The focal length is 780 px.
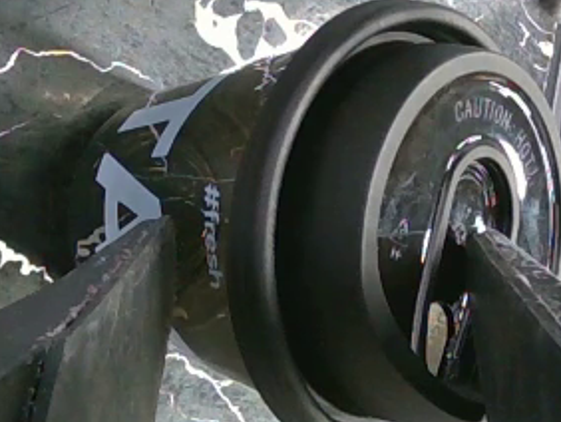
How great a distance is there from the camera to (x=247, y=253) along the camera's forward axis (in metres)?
0.122

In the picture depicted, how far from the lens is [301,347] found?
0.423 ft

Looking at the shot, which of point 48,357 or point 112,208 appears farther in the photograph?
point 112,208

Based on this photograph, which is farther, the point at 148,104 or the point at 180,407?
the point at 180,407

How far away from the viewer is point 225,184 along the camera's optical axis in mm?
139

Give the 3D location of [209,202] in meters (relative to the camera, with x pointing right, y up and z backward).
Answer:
(-0.013, 0.002, -0.142)

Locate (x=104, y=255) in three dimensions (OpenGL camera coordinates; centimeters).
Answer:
(-2.7, -0.7, -12.4)

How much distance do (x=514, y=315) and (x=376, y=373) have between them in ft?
0.082

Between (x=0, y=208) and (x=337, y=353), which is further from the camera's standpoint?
(x=0, y=208)

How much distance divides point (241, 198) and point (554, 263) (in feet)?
0.265

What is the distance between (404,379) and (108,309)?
49mm

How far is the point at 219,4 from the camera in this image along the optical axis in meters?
0.234

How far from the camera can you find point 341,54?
131 mm

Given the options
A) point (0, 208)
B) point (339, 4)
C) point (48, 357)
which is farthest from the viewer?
point (339, 4)

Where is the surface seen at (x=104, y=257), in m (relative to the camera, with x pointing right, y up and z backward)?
(-0.027, -0.007, -0.123)

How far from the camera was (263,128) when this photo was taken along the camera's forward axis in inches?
4.91

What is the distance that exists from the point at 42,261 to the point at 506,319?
0.126 m

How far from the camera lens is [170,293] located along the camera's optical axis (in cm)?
14.2

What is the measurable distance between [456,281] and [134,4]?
0.125m

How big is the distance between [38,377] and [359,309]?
53mm

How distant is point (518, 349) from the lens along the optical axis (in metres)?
0.109

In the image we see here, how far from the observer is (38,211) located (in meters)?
0.199

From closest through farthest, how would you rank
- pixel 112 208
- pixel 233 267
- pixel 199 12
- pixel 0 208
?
1. pixel 233 267
2. pixel 112 208
3. pixel 0 208
4. pixel 199 12
